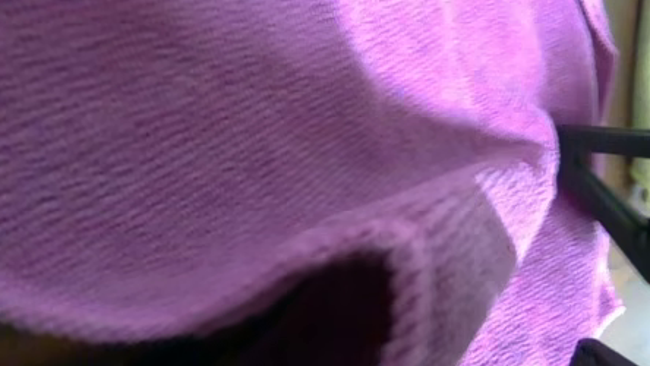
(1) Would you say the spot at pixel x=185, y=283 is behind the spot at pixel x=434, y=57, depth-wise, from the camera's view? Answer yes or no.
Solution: no
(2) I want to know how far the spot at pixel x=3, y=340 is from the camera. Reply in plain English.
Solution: Close to 7.9 cm.
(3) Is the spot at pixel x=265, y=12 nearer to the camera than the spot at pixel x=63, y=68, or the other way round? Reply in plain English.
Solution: The spot at pixel x=63, y=68 sits closer.
